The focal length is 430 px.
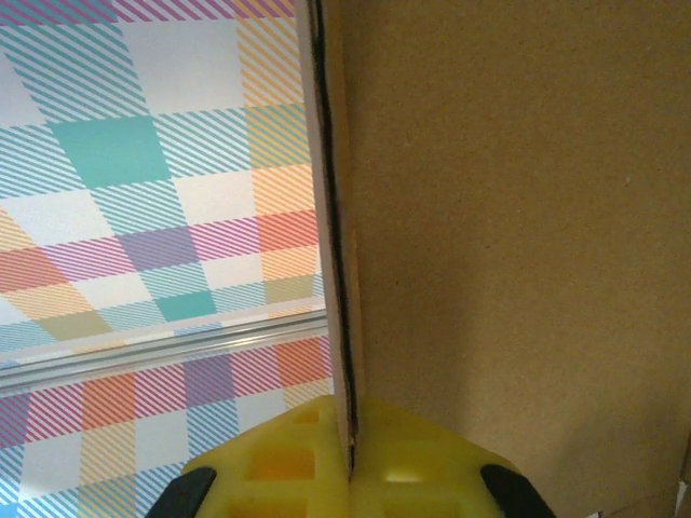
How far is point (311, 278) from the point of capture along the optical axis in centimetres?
74.2

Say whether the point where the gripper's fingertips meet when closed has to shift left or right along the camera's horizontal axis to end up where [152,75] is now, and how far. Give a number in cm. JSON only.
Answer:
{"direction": "left", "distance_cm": 16.3}

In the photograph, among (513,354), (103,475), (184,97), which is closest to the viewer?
(513,354)

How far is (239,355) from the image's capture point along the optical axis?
823mm

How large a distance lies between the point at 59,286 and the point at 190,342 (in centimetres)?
27.2

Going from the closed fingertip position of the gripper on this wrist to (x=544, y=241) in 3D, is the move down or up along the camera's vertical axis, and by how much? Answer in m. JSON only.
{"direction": "up", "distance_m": 0.041}

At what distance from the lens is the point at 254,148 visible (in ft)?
1.513

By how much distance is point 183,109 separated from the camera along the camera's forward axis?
398mm

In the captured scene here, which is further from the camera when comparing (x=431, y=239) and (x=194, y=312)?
(x=194, y=312)

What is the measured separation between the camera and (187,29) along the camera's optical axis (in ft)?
1.107

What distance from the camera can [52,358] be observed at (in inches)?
29.64

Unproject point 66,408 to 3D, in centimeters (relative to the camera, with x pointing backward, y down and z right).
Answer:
(-74.3, 26.2, -48.5)

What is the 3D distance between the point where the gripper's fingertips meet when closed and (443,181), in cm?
6.0

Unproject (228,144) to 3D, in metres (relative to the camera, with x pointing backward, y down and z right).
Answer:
(-0.447, -0.123, -0.118)

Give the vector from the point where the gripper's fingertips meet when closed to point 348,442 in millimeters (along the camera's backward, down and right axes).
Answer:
(25, -6, 0)

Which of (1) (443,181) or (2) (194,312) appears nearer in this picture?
(1) (443,181)

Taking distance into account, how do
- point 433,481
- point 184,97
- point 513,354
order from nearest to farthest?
point 433,481 → point 513,354 → point 184,97

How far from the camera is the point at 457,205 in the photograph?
0.108 metres

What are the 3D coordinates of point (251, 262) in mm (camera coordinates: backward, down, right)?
(-651, 3, -137)

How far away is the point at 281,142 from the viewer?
46.3 cm

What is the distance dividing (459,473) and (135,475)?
0.802 meters

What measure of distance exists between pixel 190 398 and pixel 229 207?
420 millimetres

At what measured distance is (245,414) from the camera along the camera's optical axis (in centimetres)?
76.7

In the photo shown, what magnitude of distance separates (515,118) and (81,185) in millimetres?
465

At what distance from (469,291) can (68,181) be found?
1.510ft

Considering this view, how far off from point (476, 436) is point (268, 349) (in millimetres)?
735

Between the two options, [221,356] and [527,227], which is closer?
[527,227]
